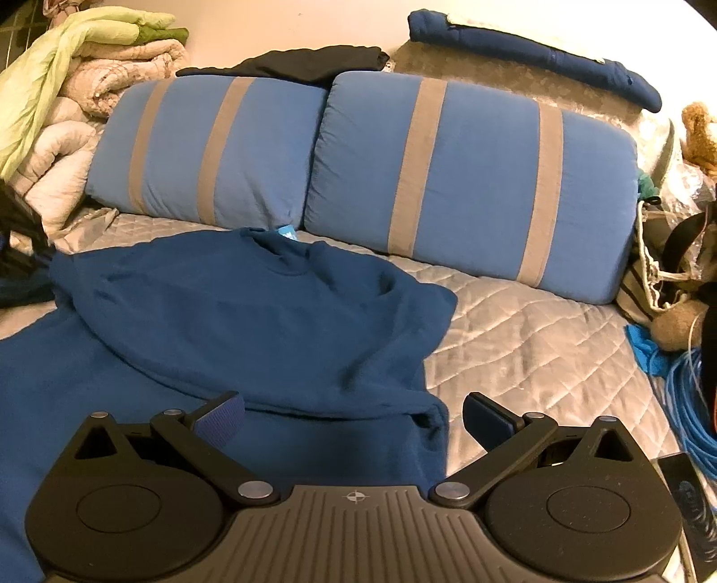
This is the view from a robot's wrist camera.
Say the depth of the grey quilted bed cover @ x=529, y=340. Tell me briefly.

Roughly 361 mm.

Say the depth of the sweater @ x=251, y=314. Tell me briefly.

Roughly 357 mm.

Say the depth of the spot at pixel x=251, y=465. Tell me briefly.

Roughly 199 mm.

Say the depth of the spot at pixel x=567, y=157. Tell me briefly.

Roughly 408 mm.

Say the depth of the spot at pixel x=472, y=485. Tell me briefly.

Roughly 58 mm.

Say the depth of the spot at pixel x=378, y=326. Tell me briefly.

Roughly 353 mm.

